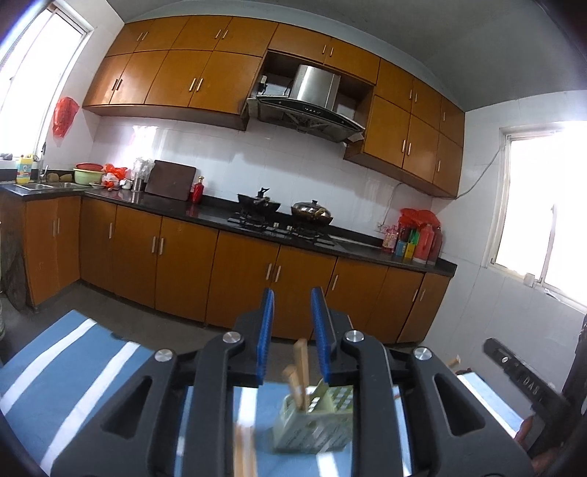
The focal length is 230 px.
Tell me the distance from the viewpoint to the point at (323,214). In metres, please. 1.59
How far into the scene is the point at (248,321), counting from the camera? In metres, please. 0.09
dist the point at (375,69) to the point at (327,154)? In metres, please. 0.93
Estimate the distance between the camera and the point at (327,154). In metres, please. 1.89
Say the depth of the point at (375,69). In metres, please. 1.42
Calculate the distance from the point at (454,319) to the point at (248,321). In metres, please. 2.10
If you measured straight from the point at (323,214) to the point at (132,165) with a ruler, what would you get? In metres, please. 1.72
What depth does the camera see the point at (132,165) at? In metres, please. 1.56
